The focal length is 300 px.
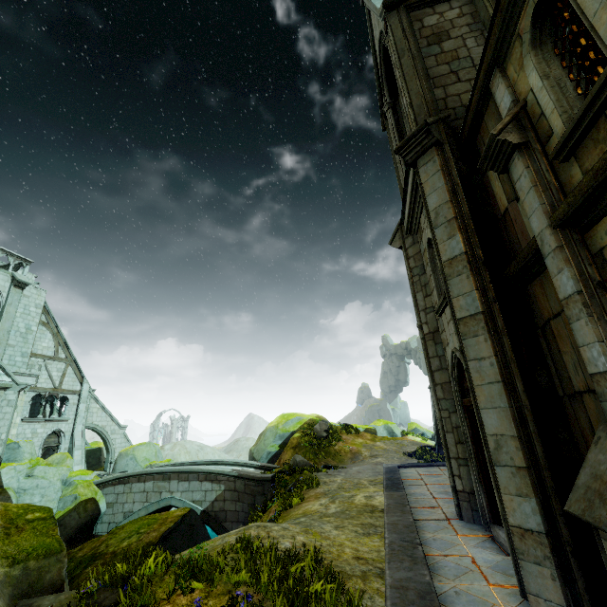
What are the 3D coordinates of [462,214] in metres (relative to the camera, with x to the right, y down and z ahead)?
(3.18, -1.78, 6.08)

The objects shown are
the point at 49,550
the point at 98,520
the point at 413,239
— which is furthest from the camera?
the point at 98,520

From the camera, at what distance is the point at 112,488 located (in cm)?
1803

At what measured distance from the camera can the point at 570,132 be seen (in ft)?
12.3

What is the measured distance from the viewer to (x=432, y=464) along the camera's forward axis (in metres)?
15.6

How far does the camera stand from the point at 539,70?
14.1 ft

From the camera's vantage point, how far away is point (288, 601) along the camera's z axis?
4.57 meters

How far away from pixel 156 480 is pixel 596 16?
2277cm

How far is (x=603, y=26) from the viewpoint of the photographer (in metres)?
3.22

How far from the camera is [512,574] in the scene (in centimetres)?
501

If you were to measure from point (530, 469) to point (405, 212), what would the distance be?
781 centimetres

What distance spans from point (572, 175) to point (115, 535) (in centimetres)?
1248

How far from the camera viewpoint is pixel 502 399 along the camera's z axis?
4.86 metres

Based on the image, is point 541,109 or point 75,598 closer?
point 541,109

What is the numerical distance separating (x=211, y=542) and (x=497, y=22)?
448 inches

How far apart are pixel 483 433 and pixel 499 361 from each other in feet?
4.22

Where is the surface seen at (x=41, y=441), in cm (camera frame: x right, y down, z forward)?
(-1894, 997, 2192)

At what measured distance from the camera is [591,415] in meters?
4.31

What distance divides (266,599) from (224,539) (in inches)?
99.4

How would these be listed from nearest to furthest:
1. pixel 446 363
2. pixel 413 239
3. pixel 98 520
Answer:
pixel 446 363
pixel 413 239
pixel 98 520

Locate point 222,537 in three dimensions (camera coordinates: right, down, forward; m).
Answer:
(-1.88, 5.43, 7.05)

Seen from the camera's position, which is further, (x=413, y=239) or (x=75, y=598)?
(x=413, y=239)

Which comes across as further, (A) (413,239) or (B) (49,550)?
(A) (413,239)
